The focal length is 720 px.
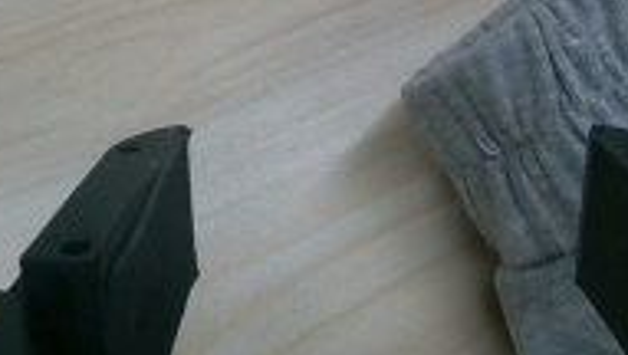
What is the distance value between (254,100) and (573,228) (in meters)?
0.074

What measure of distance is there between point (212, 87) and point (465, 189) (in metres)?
0.061

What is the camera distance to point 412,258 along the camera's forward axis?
163mm

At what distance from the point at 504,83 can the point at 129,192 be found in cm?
8.9

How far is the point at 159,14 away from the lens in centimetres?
16.3

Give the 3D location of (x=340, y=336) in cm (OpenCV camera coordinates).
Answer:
(0.6, 3.4, 15.5)

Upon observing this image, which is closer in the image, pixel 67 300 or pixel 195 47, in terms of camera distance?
pixel 67 300

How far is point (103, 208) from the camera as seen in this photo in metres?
0.080

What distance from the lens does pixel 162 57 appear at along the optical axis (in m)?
0.160

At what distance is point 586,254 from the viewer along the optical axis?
0.100 meters

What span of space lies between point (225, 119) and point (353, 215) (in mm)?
36

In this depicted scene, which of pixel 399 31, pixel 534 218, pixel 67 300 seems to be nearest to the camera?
pixel 67 300

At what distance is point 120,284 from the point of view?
0.244ft

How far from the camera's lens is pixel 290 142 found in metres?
0.163

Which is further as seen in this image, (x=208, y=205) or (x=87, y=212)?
(x=208, y=205)

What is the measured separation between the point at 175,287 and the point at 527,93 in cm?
8.5

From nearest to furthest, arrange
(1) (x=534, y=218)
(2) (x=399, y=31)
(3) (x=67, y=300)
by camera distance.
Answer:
(3) (x=67, y=300) < (1) (x=534, y=218) < (2) (x=399, y=31)

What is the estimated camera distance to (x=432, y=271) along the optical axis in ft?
0.534

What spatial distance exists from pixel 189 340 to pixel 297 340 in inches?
0.88

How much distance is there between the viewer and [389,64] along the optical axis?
17.3 centimetres

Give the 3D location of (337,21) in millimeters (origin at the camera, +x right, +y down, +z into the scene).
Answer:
(6, -38, 173)

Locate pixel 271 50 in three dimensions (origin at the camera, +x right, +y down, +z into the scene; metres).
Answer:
(-0.010, -0.030, 0.167)

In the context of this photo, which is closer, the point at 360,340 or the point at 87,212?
the point at 87,212
